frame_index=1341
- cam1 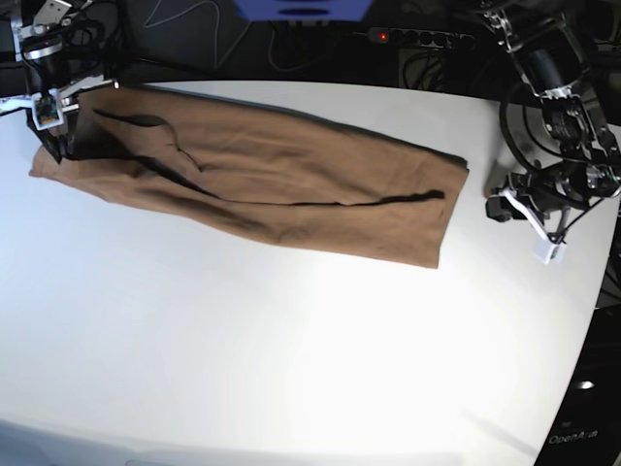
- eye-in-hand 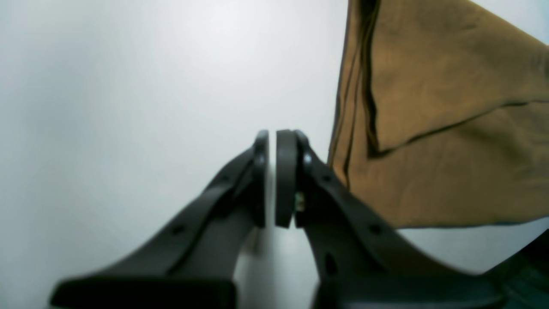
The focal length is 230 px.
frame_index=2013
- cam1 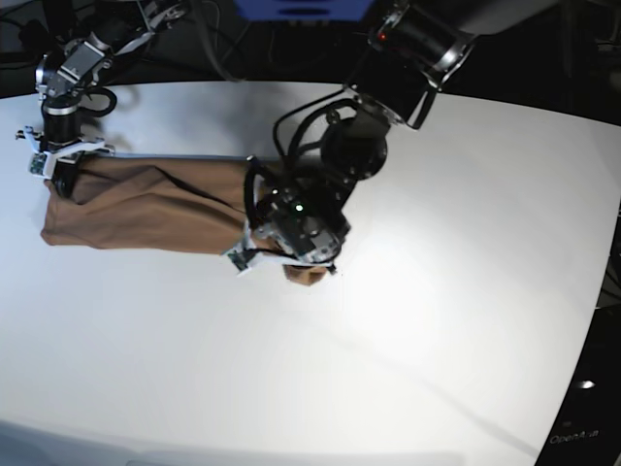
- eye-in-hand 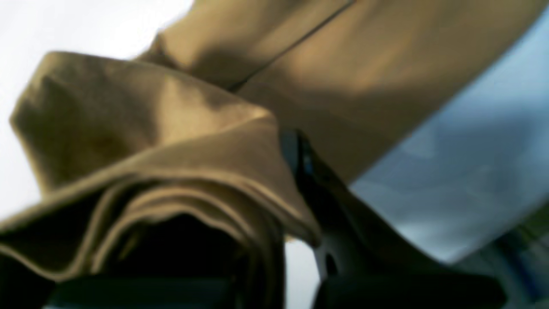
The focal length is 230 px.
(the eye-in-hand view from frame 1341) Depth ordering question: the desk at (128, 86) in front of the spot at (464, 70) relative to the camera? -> yes
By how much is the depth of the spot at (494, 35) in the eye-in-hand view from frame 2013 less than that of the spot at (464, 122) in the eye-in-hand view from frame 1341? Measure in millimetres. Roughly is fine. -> 95
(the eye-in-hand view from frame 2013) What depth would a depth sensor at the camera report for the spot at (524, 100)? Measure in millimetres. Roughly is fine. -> 126
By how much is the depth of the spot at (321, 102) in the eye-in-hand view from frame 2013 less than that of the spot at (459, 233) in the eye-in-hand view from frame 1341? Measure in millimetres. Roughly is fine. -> 93
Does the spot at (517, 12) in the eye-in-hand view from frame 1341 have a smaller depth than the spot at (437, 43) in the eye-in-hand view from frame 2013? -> no
